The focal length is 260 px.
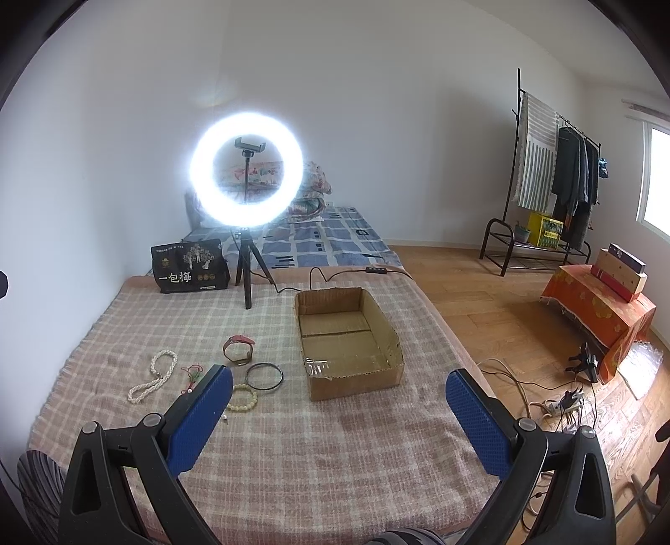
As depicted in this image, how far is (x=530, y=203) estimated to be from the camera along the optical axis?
1537 millimetres

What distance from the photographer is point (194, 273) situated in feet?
2.197

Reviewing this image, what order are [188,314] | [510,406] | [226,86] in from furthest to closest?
[226,86], [510,406], [188,314]

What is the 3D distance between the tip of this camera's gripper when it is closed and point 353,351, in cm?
39.6

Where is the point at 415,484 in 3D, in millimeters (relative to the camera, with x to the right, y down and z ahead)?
(112, 273, 277)

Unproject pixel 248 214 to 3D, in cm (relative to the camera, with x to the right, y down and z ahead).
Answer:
(-21.4, -18.8, 58.1)

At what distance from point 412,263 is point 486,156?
119.7 centimetres

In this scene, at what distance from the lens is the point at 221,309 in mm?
624

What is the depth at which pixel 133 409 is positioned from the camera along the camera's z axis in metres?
0.328

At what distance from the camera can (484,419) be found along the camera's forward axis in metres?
0.071

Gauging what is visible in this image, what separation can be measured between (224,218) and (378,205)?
1496 mm

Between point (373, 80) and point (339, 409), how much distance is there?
1.943m

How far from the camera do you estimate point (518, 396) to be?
2.472ft

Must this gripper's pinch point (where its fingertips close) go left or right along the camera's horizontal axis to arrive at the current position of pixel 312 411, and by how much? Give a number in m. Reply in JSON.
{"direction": "left", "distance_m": 0.040}

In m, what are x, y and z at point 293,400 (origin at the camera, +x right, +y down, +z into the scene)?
(-0.073, 0.186, 0.409)

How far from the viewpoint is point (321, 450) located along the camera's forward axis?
1.083ft

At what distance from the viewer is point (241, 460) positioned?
300mm

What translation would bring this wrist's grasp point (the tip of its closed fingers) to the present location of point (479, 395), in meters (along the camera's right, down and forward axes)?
(0.053, 0.003, -0.049)

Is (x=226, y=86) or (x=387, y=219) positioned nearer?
(x=226, y=86)

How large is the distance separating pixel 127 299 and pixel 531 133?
2533 millimetres

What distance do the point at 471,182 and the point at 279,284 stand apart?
6.267 feet

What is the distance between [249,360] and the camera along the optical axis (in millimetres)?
480

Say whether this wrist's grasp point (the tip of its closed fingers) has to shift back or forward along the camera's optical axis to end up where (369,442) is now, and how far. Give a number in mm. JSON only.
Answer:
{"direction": "forward", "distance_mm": 215}

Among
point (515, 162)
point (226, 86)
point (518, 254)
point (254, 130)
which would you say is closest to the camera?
point (254, 130)

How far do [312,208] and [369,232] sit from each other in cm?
33.5

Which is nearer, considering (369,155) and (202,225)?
(202,225)

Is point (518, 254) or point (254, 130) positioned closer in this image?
point (254, 130)
